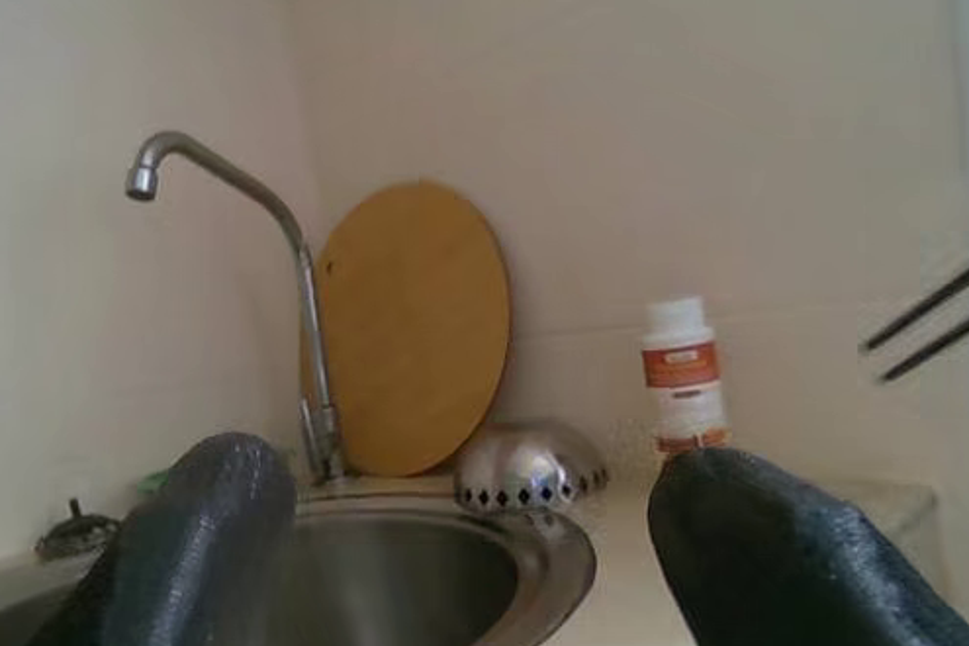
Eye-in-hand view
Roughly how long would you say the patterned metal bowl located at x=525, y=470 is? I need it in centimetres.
That's around 11.4 centimetres.
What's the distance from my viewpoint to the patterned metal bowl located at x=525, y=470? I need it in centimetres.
Roughly 58.7 centimetres from the viewpoint.
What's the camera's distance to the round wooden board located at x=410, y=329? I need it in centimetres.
Estimated at 80.0 centimetres.
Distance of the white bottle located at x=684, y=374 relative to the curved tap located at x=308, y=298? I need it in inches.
Looks like 16.2 inches.
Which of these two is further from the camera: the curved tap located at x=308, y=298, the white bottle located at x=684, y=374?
I think the curved tap.
